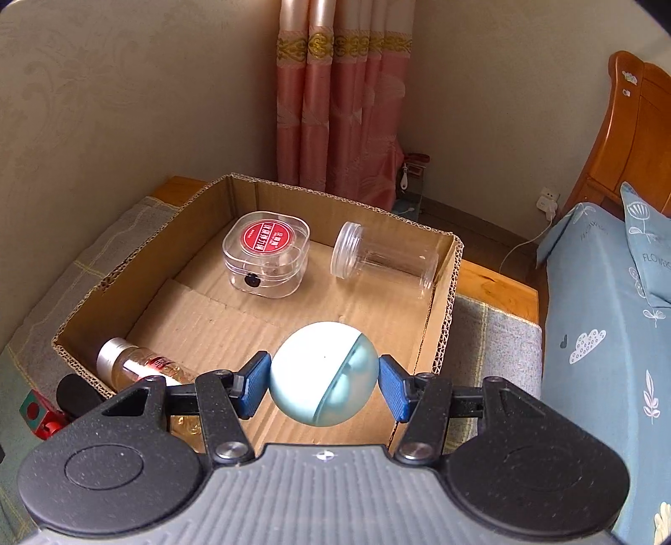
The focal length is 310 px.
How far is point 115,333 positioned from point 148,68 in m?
0.360

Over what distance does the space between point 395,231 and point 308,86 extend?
0.417 metres

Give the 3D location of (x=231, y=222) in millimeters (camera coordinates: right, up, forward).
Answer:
(-108, 75, 346)

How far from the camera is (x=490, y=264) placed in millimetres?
1133

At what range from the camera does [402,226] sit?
281mm

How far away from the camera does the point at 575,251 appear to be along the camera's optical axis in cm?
73.7

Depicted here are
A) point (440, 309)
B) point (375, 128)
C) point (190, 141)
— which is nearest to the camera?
point (440, 309)

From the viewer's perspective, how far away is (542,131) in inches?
32.99

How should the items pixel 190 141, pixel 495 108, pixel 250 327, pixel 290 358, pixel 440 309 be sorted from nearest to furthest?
pixel 290 358, pixel 440 309, pixel 250 327, pixel 190 141, pixel 495 108

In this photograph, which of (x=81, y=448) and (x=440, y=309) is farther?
(x=440, y=309)

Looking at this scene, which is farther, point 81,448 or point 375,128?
point 375,128

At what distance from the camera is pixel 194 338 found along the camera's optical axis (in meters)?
0.245

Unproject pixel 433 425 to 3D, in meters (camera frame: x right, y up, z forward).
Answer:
(0.026, -0.033, 0.066)

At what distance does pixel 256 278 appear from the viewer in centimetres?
26.9

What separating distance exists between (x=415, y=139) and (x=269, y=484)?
1293mm

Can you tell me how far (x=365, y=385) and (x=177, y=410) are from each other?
7.3cm

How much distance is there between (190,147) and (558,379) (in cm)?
96.5

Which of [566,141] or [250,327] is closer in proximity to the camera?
[250,327]

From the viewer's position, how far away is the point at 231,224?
1.132 ft

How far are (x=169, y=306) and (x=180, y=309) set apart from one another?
13 millimetres

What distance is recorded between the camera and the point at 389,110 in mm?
801

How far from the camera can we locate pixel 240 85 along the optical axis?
495 millimetres

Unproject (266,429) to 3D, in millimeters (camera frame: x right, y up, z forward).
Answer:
(-41, -102, 206)
